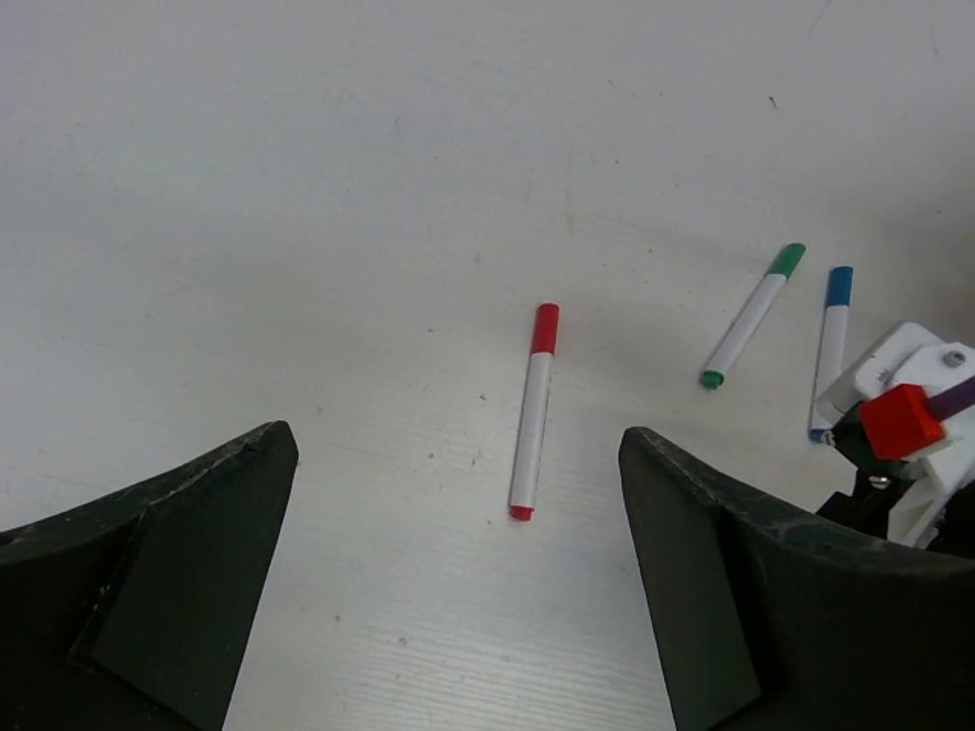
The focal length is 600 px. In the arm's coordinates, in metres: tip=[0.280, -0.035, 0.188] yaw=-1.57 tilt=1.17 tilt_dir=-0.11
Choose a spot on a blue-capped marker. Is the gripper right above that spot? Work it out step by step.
Blue-capped marker: at (841, 277)
Going straight down, the gripper lands at: (385, 490)
Offset right in the picture ≈ 0.295 m
Offset up in the picture ≈ 0.143 m
Picture right, in the arm's axes = (cos(yaw), sin(yaw)) = (cos(-1.57), sin(-1.57)) = (0.001, -1.000)
Picture up, in the arm's axes = (-sin(yaw), cos(yaw)) = (1.000, 0.001)
Move = offset right × picture right + offset up × picture up = 0.295 × (0.001, -1.000) + 0.143 × (1.000, 0.001) = (0.143, -0.295) m
Goal = tip + move = (0.280, -0.035) + (0.143, -0.295) = (0.423, -0.330) m
Distance to move = √(0.143² + (-0.295)²) = 0.328 m
Lined up (within 0.02 m)? 0.328 ≥ 0.02, so no
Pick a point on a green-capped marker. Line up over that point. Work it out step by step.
Green-capped marker: at (756, 308)
Going straight down, the gripper lands at: (385, 490)
Offset right in the picture ≈ 0.231 m
Offset up in the picture ≈ 0.118 m
Picture right, in the arm's axes = (cos(yaw), sin(yaw)) = (cos(-1.57), sin(-1.57)) = (0.001, -1.000)
Picture up, in the arm's axes = (-sin(yaw), cos(yaw)) = (1.000, 0.001)
Move = offset right × picture right + offset up × picture up = 0.231 × (0.001, -1.000) + 0.118 × (1.000, 0.001) = (0.118, -0.231) m
Goal = tip + move = (0.280, -0.035) + (0.118, -0.231) = (0.398, -0.266) m
Distance to move = √(0.118² + (-0.231)²) = 0.259 m
Lined up before moving (within 0.02 m)? 0.259 ≥ 0.02, so no
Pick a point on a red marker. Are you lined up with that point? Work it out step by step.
Red marker: at (546, 320)
Going straight down, the gripper lands at: (385, 490)
Offset right in the picture ≈ 0.087 m
Offset up in the picture ≈ 0.097 m
Picture right, in the arm's axes = (cos(yaw), sin(yaw)) = (cos(-1.57), sin(-1.57)) = (0.001, -1.000)
Picture up, in the arm's axes = (-sin(yaw), cos(yaw)) = (1.000, 0.001)
Move = offset right × picture right + offset up × picture up = 0.087 × (0.001, -1.000) + 0.097 × (1.000, 0.001) = (0.097, -0.087) m
Goal = tip + move = (0.280, -0.035) + (0.097, -0.087) = (0.377, -0.122) m
Distance to move = √(0.097² + (-0.087)²) = 0.130 m
Lined up (within 0.02 m)? 0.130 ≥ 0.02, so no
